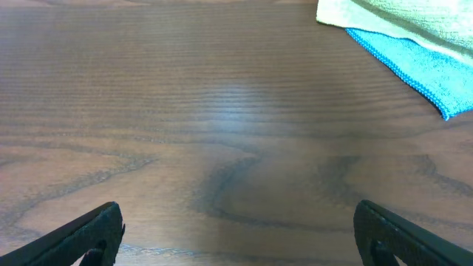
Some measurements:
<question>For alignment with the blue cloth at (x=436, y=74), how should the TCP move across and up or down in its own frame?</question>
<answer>You'd move 180 mm right and 30 mm up.</answer>
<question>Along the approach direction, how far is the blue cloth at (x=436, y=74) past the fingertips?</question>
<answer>About 145 mm along the axis.</answer>
